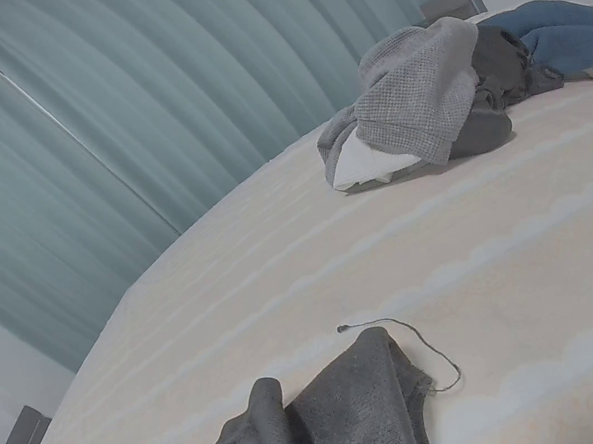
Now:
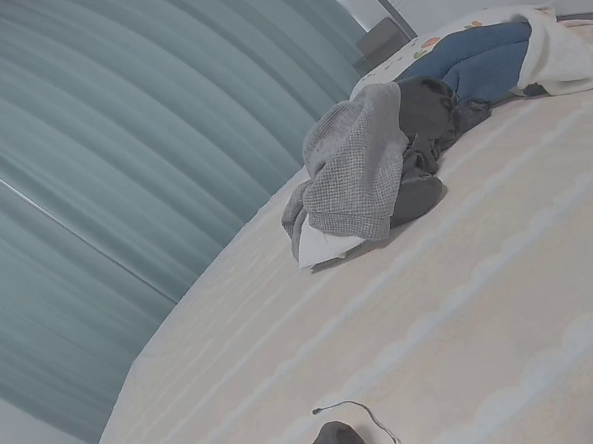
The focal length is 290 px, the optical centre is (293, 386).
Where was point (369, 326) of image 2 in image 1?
[419, 243]
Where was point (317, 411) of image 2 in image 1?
[343, 329]
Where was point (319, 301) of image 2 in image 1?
[354, 219]
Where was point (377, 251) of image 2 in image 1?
[430, 177]
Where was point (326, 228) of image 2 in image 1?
[376, 141]
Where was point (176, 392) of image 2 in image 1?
[167, 314]
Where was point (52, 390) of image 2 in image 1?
[40, 312]
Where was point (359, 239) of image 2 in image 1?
[413, 157]
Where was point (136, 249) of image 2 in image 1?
[148, 173]
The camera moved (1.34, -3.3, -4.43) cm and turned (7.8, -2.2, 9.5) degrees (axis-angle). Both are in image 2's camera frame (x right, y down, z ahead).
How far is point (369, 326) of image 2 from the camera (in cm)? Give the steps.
Match in image 1: (419, 243)
Lens distortion: too large to triangulate
Estimated depth ≈ 21.4 cm
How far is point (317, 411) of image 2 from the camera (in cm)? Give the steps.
Match in image 1: (343, 329)
Lens distortion: small
Corrected for the turn = (343, 329) rotated by (-7.8, 2.2, -9.5) degrees = (347, 361)
Parallax in y = 361 − 411 = -50 px
Pixels from centre = 361 − 386 = -25 px
Depth = (focal length × move down − pixels from centre × move ahead) / parallax = (290 × (-3.3) − (-25) × (-4.43)) / (-50) = (-957 − 110.75) / (-50) = -1067.75 / (-50) = 21.4 cm
